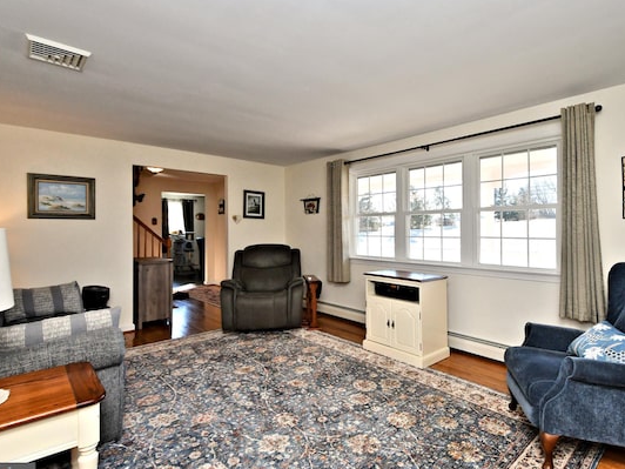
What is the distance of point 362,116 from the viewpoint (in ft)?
11.1

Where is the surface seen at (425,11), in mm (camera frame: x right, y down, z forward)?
(585, -1145, 1726)

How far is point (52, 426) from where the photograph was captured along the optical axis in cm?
129

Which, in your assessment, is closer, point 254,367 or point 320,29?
point 320,29

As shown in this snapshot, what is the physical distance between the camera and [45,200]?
402 centimetres

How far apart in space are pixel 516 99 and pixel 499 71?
664 millimetres

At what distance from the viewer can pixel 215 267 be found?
319 inches

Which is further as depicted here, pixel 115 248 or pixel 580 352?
pixel 115 248

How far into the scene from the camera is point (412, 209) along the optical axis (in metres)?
4.15

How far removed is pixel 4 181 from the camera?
12.5 feet

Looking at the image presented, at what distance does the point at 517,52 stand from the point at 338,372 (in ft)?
9.03

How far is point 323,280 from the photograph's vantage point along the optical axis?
17.5 feet

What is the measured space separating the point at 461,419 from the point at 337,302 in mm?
2964

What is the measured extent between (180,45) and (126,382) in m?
2.57

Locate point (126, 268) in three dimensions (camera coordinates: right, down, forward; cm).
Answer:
(-240, 45, 452)

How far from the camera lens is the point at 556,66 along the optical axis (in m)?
2.27

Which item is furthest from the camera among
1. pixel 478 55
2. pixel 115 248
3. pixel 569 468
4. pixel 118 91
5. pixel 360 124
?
pixel 115 248

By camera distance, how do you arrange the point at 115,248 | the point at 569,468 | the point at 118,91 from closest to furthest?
1. the point at 569,468
2. the point at 118,91
3. the point at 115,248

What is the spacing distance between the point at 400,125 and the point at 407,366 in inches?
97.1

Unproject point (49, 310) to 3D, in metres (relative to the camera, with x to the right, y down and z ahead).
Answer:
(-2.41, 0.71, 3.25)

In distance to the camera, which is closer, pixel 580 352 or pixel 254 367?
pixel 580 352

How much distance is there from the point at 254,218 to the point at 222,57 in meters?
3.59

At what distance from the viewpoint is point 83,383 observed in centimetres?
149
